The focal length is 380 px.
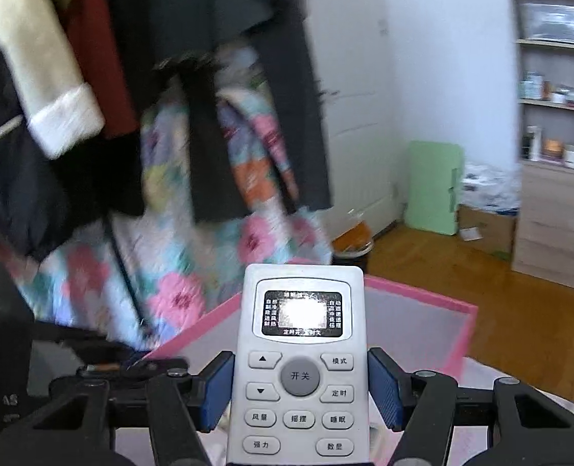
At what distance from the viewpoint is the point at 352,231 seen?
165.7 centimetres

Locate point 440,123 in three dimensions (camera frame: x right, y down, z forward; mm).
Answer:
(903, -673, 2077)

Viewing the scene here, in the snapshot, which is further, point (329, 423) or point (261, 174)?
point (261, 174)

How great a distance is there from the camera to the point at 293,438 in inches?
4.38

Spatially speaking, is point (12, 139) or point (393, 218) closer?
point (12, 139)

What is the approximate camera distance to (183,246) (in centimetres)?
89.4

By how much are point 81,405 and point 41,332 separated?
0.665 ft

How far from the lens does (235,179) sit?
1033 mm

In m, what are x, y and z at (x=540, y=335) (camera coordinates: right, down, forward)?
(1.052, 0.400, 1.286)

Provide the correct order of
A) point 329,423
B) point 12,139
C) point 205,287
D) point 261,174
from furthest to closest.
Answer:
point 261,174, point 205,287, point 12,139, point 329,423

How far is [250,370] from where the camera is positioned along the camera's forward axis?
12.6cm

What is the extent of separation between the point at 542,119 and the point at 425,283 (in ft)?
3.454

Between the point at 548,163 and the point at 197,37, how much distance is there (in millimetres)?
1592

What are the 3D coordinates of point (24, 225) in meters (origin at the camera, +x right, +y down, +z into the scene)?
(-0.387, -0.021, 0.465)

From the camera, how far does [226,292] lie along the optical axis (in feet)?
3.608

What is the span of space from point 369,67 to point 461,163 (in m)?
0.771

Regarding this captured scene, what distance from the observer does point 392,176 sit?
2336 millimetres

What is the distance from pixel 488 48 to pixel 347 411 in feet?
7.067

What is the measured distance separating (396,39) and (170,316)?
2.036m

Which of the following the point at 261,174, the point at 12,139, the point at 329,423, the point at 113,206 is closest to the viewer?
the point at 329,423

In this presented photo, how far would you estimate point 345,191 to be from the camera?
2.010m

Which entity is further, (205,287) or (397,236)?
(397,236)

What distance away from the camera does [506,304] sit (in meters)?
1.515
